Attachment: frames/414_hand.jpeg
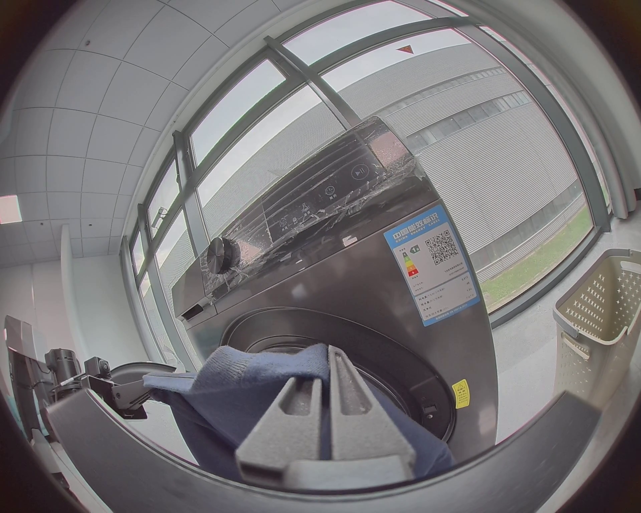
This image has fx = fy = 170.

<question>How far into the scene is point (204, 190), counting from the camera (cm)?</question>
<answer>135.1 cm.</answer>
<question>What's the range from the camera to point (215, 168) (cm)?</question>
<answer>128.6 cm.</answer>
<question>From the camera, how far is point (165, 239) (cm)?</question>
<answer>168.9 cm.</answer>
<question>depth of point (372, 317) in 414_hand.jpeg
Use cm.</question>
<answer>18.6 cm.</answer>
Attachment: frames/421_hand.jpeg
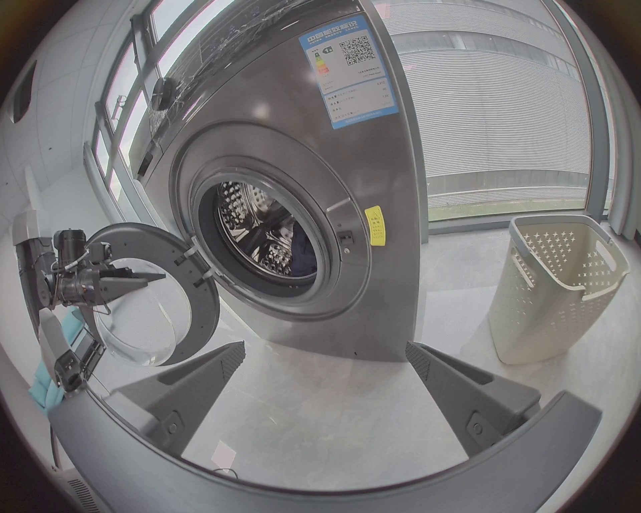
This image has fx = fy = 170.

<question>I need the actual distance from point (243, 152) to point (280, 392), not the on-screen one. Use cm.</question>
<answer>68.4 cm.</answer>
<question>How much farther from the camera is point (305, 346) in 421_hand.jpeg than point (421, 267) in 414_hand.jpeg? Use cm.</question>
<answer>40.4 cm.</answer>
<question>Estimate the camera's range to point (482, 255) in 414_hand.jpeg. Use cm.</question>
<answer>68.8 cm.</answer>
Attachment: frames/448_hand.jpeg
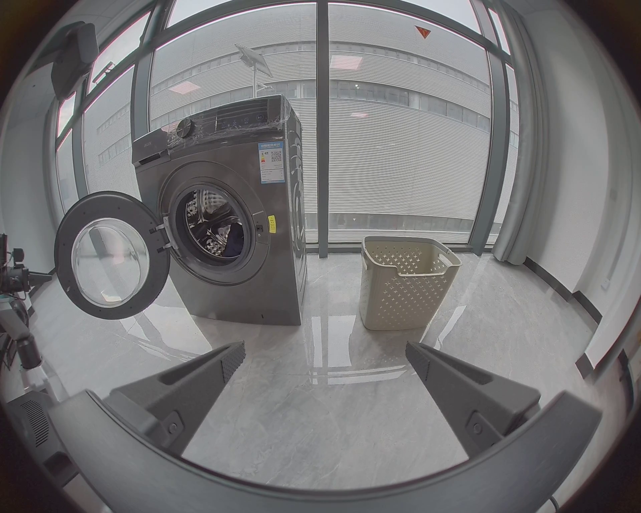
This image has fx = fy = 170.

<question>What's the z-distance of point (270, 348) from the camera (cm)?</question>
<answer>63.8 cm.</answer>
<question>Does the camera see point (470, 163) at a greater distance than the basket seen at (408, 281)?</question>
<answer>Yes.</answer>
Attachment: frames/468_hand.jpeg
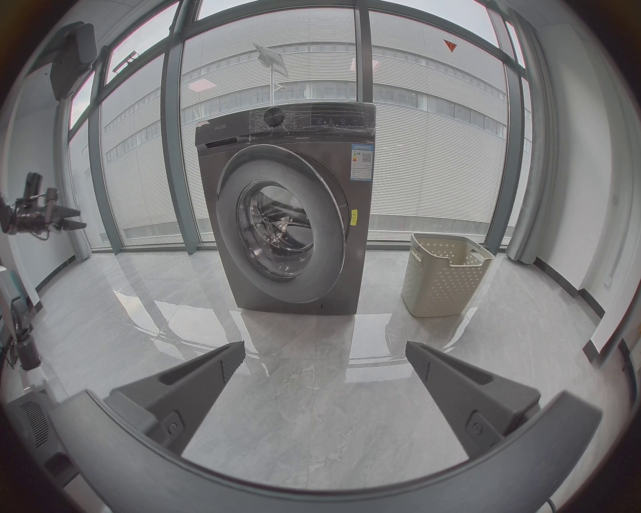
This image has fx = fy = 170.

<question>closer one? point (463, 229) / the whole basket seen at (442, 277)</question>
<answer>The whole basket seen at (442, 277).</answer>
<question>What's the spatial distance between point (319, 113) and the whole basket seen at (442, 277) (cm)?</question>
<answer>74.0 cm.</answer>
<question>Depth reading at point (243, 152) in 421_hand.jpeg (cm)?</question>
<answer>20.4 cm.</answer>
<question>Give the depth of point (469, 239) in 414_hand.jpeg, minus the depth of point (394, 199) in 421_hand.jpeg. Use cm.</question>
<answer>52.7 cm.</answer>
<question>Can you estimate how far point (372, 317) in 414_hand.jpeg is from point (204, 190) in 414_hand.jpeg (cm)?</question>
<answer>176.1 cm.</answer>
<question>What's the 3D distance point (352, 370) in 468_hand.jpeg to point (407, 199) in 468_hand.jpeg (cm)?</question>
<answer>122.5 cm.</answer>
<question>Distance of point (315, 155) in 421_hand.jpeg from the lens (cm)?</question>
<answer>17.9 cm.</answer>
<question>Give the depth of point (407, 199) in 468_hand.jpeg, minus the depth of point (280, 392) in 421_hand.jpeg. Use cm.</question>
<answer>73.5 cm.</answer>
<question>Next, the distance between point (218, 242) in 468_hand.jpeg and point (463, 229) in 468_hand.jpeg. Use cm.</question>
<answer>192.2 cm.</answer>
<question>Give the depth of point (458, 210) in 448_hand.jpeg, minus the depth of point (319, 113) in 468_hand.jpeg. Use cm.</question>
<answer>83.7 cm.</answer>
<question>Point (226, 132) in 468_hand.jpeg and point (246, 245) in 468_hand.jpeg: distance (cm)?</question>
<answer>39.5 cm.</answer>
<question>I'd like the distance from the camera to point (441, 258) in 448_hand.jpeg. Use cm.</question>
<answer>67.9 cm.</answer>
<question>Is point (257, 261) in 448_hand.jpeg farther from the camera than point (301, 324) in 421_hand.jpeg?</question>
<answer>Yes.</answer>
